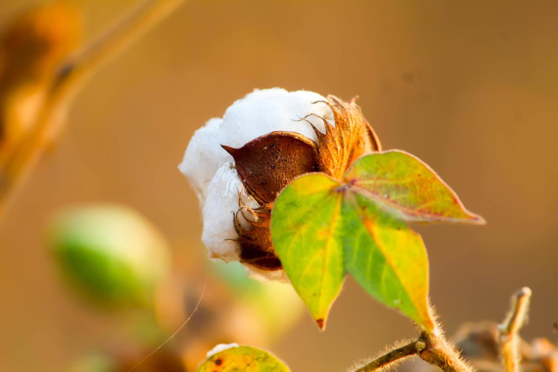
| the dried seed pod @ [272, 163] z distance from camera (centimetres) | 22 |
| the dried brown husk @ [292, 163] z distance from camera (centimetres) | 22 |
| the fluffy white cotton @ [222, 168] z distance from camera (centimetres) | 23 |
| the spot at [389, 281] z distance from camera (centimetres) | 19 |
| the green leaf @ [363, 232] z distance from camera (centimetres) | 20 |
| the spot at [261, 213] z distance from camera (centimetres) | 22 |
